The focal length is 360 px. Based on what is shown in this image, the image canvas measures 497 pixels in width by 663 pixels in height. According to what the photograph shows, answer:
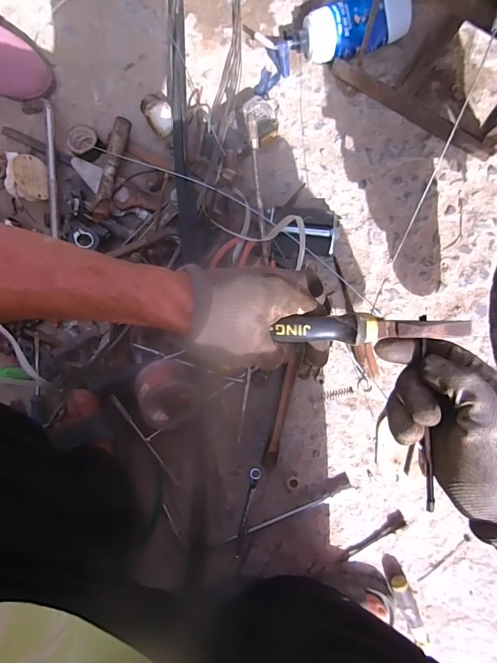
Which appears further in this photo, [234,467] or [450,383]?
[234,467]

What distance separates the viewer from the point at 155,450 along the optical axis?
0.567 meters

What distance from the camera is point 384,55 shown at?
1.954 ft

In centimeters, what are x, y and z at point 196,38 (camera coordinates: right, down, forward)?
(-8.8, -49.5, 61.5)

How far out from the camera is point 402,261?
1.919 ft

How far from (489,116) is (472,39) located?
0.127 m

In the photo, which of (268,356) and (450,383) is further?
(268,356)

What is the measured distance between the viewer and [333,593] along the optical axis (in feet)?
1.661

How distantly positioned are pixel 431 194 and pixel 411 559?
580 millimetres

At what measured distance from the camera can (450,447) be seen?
247 mm

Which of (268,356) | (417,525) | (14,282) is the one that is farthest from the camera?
(417,525)

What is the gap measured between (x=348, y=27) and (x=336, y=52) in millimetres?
36

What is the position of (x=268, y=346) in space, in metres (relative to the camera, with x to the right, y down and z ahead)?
(0.016, 0.011, 0.283)

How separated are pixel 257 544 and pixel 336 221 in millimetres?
526

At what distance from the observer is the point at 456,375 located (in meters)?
0.242

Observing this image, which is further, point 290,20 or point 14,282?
point 290,20

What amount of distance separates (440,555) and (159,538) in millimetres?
451

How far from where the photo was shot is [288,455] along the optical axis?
57.8 cm

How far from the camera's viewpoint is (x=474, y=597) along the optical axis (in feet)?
1.825

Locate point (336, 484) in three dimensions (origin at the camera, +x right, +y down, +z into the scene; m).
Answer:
(0.141, 0.244, 0.580)

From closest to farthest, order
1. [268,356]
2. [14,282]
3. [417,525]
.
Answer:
1. [14,282]
2. [268,356]
3. [417,525]

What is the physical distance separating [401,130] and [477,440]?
0.555 m

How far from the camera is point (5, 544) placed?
0.983 ft
